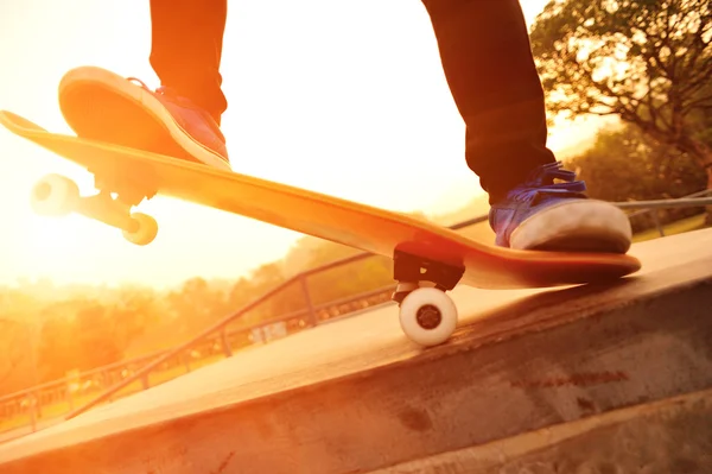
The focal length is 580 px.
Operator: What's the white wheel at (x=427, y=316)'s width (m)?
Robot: 0.055
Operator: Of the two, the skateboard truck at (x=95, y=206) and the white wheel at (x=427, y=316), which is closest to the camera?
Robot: white wheel
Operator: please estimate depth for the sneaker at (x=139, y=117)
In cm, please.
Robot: 72.2
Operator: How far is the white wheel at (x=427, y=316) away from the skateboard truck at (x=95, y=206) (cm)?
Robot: 44.7
